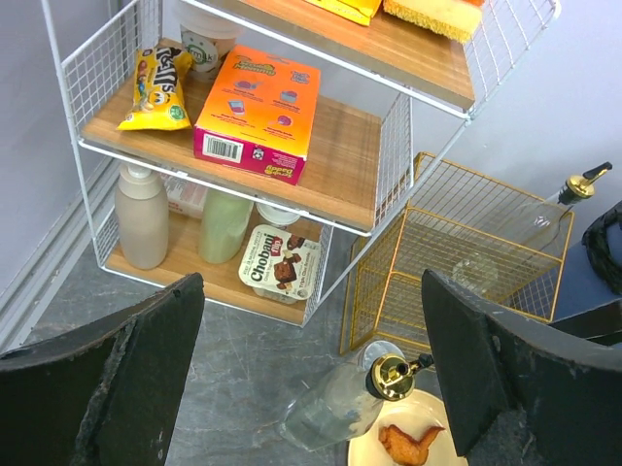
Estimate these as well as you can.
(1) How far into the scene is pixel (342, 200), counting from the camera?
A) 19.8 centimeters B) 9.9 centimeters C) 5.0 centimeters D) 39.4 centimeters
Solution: D)
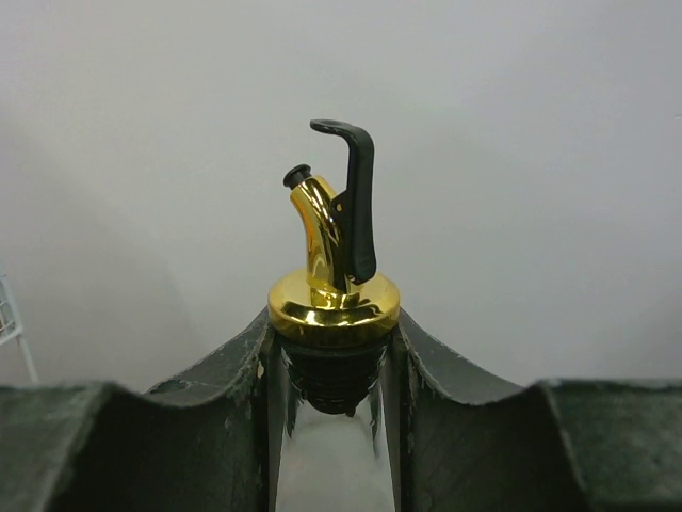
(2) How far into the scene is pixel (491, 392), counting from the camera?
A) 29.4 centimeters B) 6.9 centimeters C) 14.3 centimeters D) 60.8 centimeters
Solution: B)
